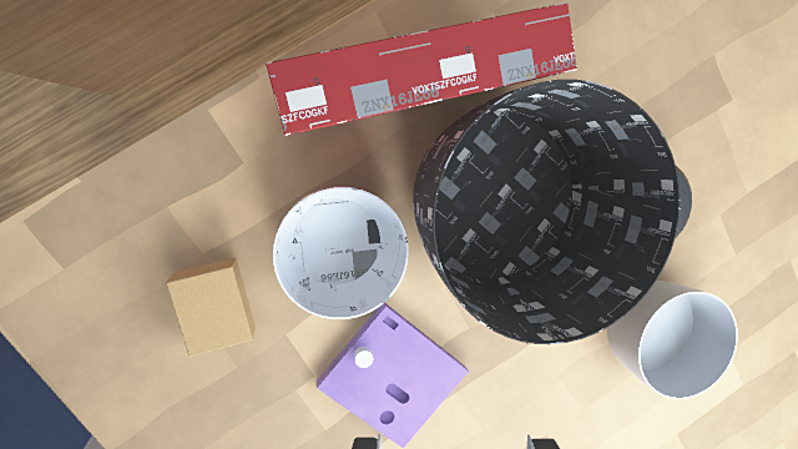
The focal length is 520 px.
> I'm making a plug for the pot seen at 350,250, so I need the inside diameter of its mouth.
approx. 4 inches
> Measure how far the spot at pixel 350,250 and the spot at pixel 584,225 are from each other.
approx. 8 inches
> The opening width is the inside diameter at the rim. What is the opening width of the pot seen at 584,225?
approx. 7 inches
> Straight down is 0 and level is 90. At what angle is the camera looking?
approx. 15 degrees
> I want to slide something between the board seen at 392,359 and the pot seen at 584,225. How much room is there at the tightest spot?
approx. 2 inches
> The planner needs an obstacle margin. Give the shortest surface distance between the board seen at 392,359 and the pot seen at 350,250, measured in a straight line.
approx. 1 inch
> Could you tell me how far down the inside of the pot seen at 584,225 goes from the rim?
approx. 5 inches
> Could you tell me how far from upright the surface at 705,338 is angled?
approx. 6 degrees
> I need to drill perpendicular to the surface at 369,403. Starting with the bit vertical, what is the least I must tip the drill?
approx. 0 degrees
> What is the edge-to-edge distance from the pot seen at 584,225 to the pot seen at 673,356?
approx. 3 inches
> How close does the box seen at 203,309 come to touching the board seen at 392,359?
approx. 3 inches
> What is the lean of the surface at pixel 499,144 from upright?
approx. 90 degrees
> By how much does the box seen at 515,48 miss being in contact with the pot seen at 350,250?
approx. 2 inches
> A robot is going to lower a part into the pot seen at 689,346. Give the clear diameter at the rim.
approx. 4 inches
